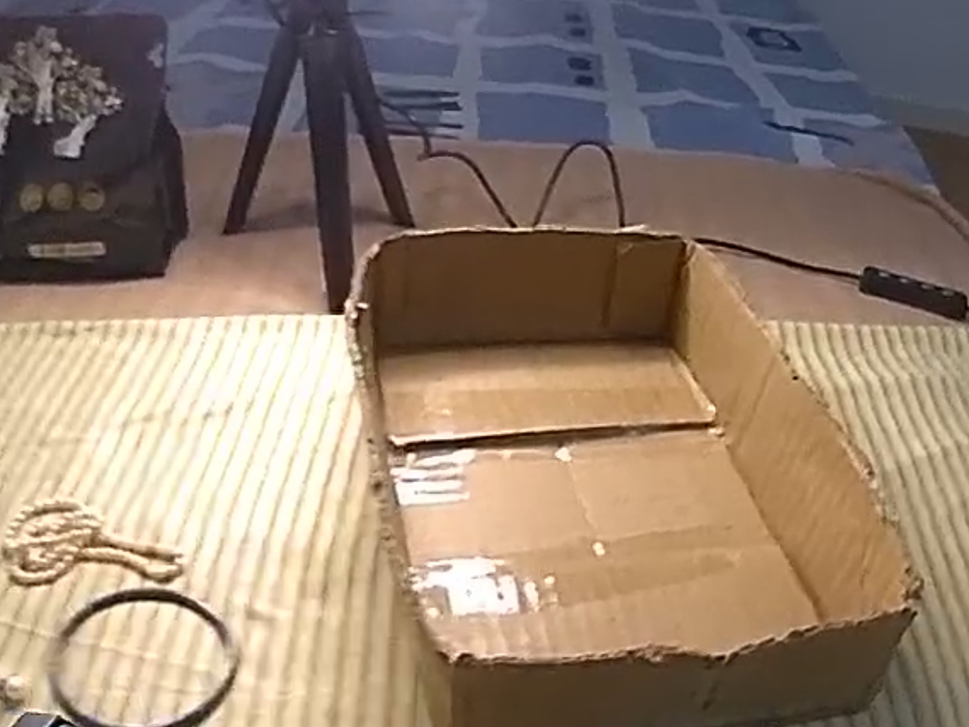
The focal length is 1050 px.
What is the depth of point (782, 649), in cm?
31.8
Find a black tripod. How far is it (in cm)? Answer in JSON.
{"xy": [321, 41], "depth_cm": 52.8}
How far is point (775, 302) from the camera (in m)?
0.610
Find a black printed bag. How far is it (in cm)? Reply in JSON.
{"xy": [9, 142], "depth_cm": 53.9}
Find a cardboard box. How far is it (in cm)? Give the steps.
Location: (642, 542)
Edge pixels: (386, 512), (843, 436)
Size in pixels = √((843 − 386)² + (512 − 436)²) = 463 px
Real size ≈ 19.0 cm
Depth = focal length × real size / size in pixels = 1050 × 19.0 / 463 = 43.1 cm
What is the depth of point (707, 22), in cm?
117.5
